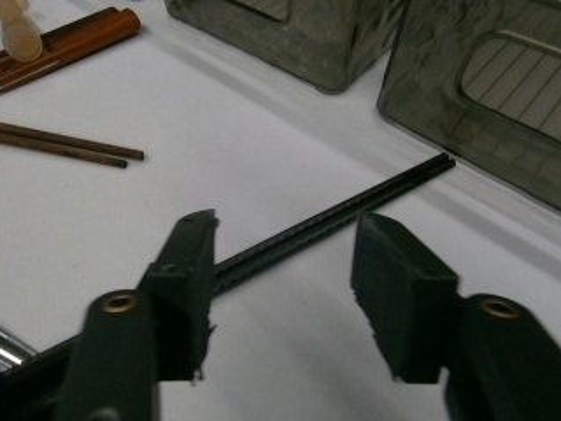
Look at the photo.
From this vantage point, how far off is the black chopsticks near (332, 218) (mm)?
171

As seen in the photo, which lies farther from the camera: point (263, 223) or point (554, 85)?
point (554, 85)

Which is closer to the camera if you compare point (156, 207) and point (397, 321)?
point (397, 321)

Estimate the distance that separates the black chopsticks near (332, 218) and point (156, 207). In mm, please.
81

Please report the distance between the lens and point (542, 253). In mm, please.
164

Not the pixel distance, the real one: how far is point (235, 286) from point (397, 321) (mm)?
88

From this vantage point, how far off is point (468, 283) (mm)?
157

